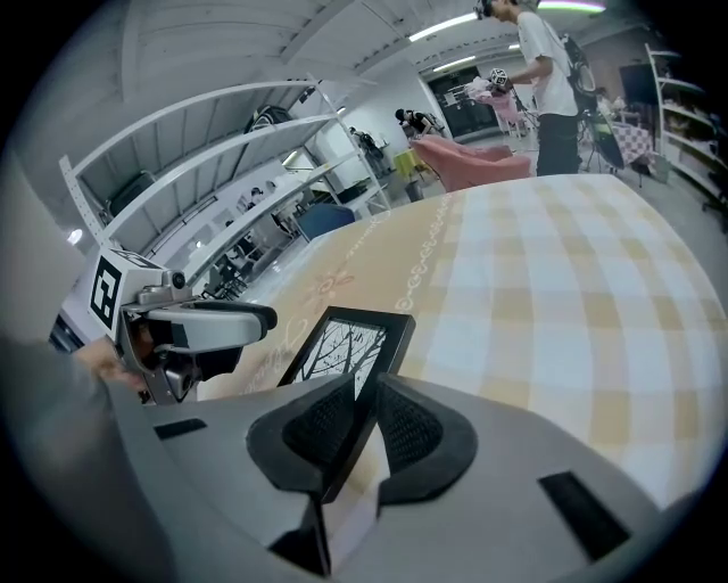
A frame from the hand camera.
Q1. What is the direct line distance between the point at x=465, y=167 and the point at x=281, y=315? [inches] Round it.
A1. roughly 47 in

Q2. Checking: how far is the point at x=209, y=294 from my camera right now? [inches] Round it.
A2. roughly 81 in

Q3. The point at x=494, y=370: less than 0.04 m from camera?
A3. nope

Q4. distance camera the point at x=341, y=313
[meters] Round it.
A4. roughly 0.20 m

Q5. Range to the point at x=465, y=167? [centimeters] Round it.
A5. roughly 81 cm

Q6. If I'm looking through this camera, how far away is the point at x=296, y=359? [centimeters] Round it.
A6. roughly 18 cm

